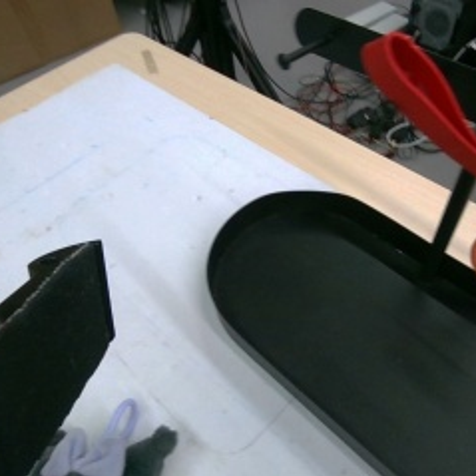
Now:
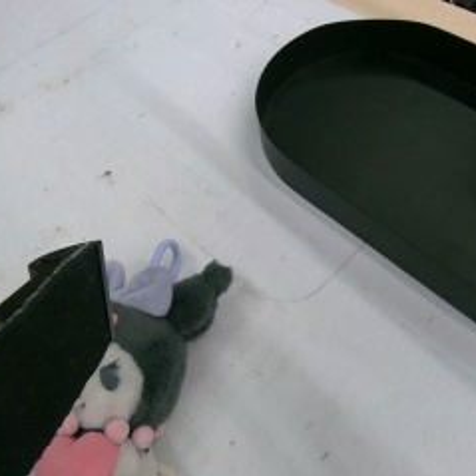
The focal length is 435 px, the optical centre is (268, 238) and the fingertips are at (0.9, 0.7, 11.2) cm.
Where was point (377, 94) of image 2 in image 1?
[314, 250]
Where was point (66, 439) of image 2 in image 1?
out of view
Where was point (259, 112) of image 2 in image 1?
[211, 274]
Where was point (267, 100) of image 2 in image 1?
[220, 255]
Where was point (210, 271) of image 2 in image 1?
[158, 437]
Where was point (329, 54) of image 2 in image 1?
[276, 212]
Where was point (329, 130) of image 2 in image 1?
[271, 285]
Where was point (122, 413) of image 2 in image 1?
out of view
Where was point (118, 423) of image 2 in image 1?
out of view
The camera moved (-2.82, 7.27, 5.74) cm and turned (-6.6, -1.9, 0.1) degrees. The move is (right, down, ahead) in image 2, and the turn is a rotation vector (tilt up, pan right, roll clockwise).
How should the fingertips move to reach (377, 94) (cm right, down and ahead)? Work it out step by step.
Same point in image 1: (314, 250)
Lens distortion: small
With the camera's turn undone = (314, 250) rotated by (6.6, 1.9, -0.1) degrees = (329, 200)
Disparity in y = 200 − 94 = 106 px
Pixels from centre = 200 − 238 = -38 px
Depth = (focal length × move down − pixels from centre × move ahead) / disparity = (435 × 7.27 − (-38) × 5.74) / 106 = (3162.45 − (-218.12)) / 106 = 3380.57 / 106 = 31.9 cm
Right of the camera = (x − centre x) × depth / focal length = (377 − 268) × 31.9 / 435 = 8.0 cm
Down from the camera = (y − centre y) × depth / focal length = (94 − 238) × 31.9 / 435 = -10.6 cm
Offset = (right, down, depth) − fingertips = (8.0, -10.6, 31.9) − (0.9, 0.7, 11.2) = (7.1, -11.3, 20.7) cm
Between the fingers? no
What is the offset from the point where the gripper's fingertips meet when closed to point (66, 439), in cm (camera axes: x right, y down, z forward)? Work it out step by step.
Same point in image 1: out of view, so can't triangulate
Estimated depth ≈ 16.5 cm
Right of the camera = (x − centre x) × depth / focal length = (66 − 268) × 16.5 / 435 = -7.7 cm
Down from the camera = (y − centre y) × depth / focal length = (439 − 238) × 16.5 / 435 = 7.6 cm
Offset = (right, down, depth) − fingertips = (-7.7, 7.6, 16.5) − (0.9, 0.7, 11.2) = (-8.6, 6.9, 5.3) cm
Between the fingers? no
